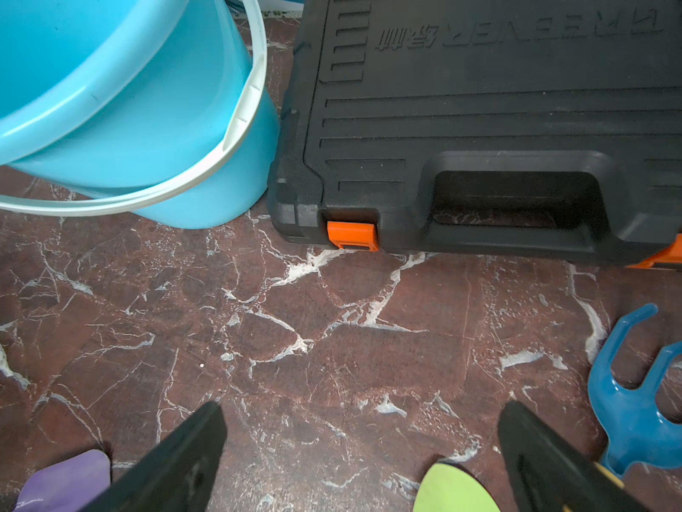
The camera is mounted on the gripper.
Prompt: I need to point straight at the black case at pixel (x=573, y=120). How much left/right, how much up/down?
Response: 14cm to the right and 8cm up

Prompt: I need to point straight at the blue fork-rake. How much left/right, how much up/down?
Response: 21cm to the right and 11cm down

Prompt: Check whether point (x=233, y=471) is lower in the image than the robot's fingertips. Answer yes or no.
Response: Yes

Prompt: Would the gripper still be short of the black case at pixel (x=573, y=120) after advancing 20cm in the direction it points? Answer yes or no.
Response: No

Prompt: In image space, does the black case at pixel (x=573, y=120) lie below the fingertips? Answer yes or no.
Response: No

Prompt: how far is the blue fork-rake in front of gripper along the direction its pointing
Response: 6cm

